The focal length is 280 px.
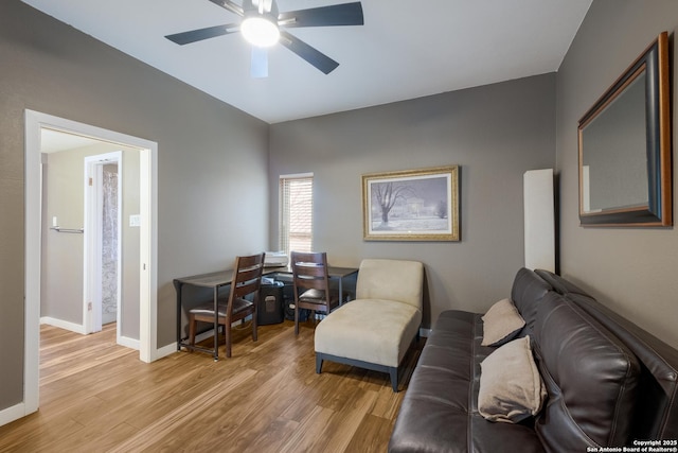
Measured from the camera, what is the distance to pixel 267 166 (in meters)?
4.11

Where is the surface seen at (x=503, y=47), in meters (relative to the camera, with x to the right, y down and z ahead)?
(1.36, -1.48, 2.31)

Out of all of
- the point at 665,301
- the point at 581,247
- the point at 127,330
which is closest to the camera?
the point at 665,301

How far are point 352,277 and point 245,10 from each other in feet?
9.21

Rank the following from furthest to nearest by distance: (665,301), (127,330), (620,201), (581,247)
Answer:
(127,330) → (581,247) → (620,201) → (665,301)

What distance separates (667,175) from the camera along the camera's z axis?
1066mm

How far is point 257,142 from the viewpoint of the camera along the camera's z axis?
3.92m

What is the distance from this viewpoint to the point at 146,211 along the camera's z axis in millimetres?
2625

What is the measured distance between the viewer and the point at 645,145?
46.2 inches

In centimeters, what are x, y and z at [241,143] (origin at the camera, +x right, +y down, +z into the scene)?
(-128, -108, 364)

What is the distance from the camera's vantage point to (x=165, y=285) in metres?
2.75

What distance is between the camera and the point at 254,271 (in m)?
2.92

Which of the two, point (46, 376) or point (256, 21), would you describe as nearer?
point (256, 21)

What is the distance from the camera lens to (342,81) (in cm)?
286

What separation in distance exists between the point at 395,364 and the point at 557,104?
2.74 m

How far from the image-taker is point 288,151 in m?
4.00

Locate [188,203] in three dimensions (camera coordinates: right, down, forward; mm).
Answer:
(-1612, -249, 2988)

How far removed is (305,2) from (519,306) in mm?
2581

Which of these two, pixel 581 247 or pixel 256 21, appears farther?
pixel 581 247

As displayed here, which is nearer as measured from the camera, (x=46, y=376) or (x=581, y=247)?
(x=581, y=247)

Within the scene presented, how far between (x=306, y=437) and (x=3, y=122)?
2.73 meters

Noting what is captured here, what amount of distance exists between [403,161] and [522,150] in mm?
1185

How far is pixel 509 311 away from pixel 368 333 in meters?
1.03
